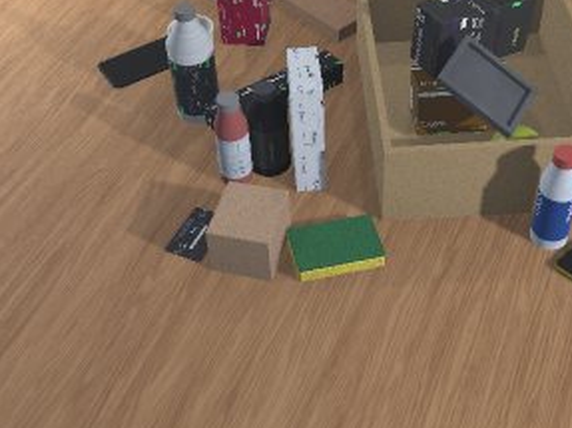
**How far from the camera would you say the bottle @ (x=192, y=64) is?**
4.2 ft.

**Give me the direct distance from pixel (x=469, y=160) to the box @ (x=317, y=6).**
1.7 ft.

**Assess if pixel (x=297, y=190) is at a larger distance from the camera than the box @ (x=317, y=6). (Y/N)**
N.

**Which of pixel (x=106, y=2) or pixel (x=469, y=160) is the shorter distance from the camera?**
Pixel (x=469, y=160).

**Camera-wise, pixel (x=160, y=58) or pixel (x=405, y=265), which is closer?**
Pixel (x=405, y=265).

